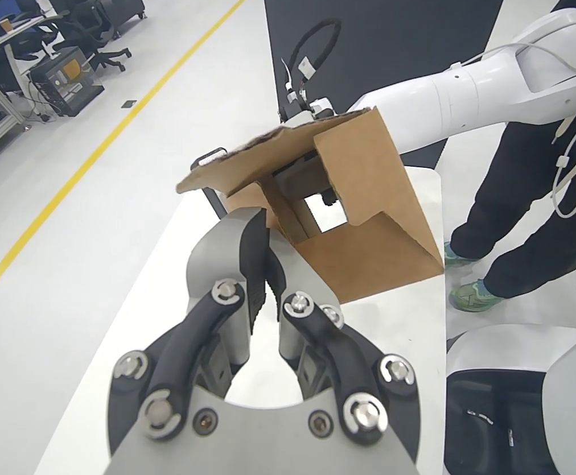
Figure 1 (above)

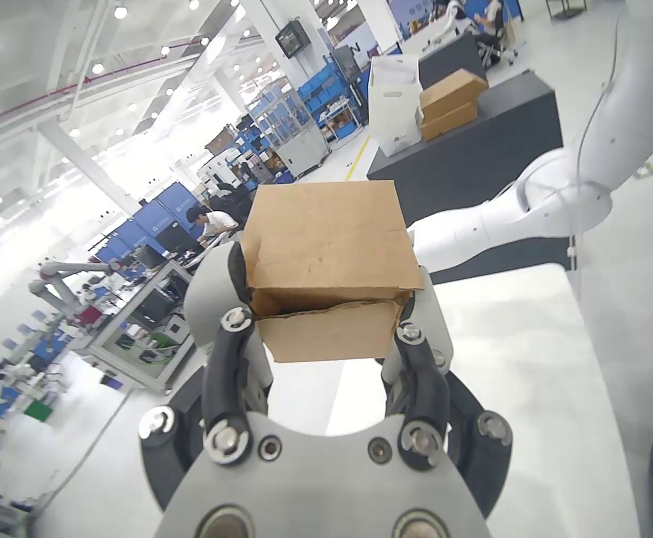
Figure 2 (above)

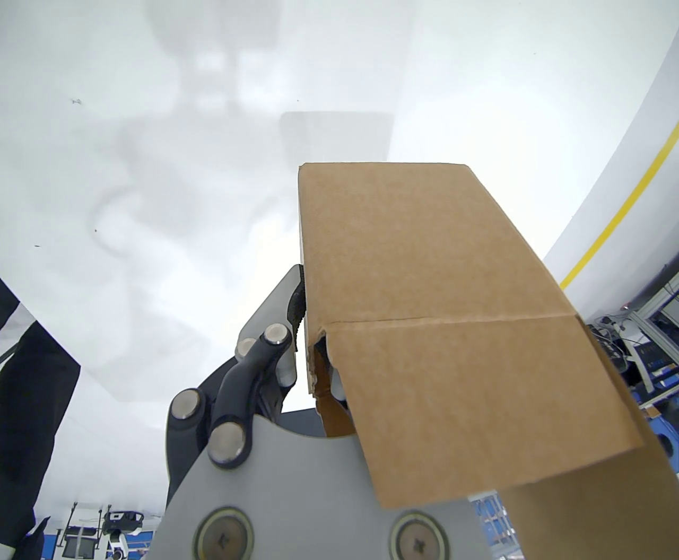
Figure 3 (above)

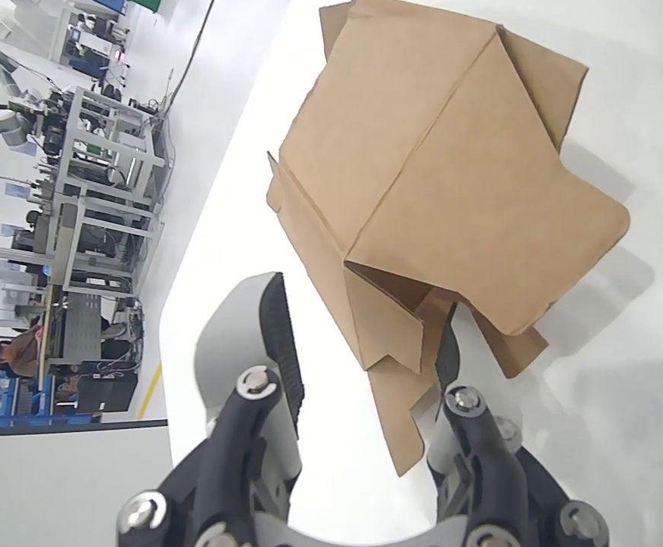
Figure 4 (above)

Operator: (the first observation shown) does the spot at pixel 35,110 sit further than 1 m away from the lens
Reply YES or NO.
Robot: YES.
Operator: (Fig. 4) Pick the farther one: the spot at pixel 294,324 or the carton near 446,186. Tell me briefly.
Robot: I'd go with the spot at pixel 294,324.
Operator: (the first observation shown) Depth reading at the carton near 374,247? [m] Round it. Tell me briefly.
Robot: The carton near 374,247 sits about 0.13 m away.
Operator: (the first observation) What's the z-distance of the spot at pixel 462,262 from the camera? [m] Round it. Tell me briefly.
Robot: That's 1.19 m.
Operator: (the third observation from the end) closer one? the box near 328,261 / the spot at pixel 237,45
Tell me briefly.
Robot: Closer: the box near 328,261
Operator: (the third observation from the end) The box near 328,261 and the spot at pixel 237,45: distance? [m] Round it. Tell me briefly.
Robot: Roughly 9.08 m.
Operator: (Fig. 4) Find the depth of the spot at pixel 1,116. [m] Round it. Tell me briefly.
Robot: I'd say 2.78 m.
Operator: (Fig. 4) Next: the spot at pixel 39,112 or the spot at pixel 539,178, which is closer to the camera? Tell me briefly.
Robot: I'd say the spot at pixel 539,178.
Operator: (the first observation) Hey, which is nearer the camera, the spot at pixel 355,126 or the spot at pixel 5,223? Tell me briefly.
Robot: The spot at pixel 355,126 is closest.
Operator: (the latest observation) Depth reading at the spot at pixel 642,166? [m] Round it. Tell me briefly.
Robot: Depth: 0.11 m.
